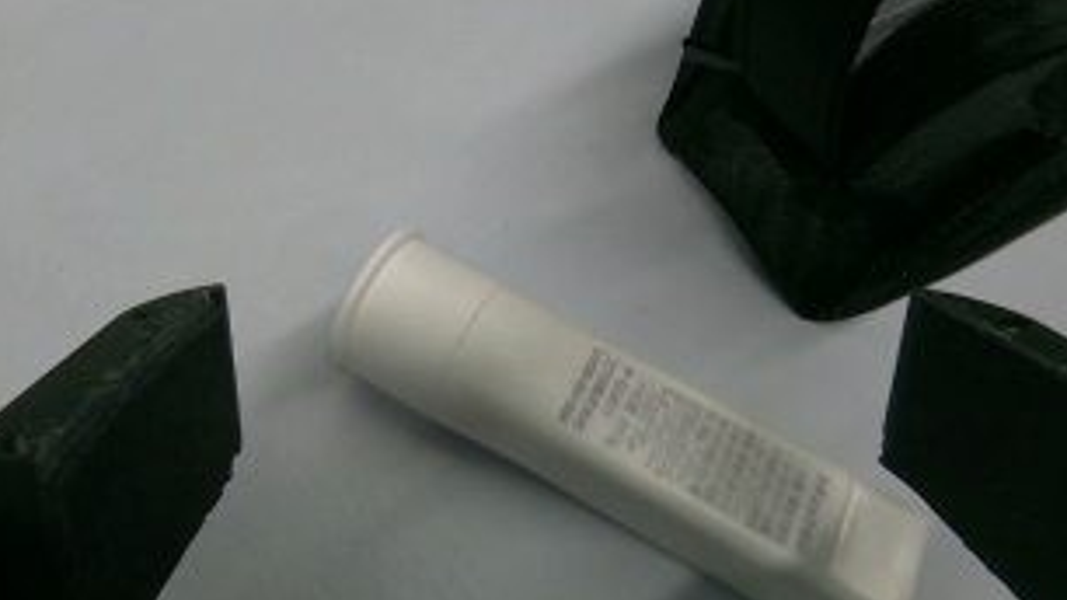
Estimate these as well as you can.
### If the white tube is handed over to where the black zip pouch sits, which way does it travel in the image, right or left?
right

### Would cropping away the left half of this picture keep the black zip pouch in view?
yes

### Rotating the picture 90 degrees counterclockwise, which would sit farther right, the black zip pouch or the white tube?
the white tube

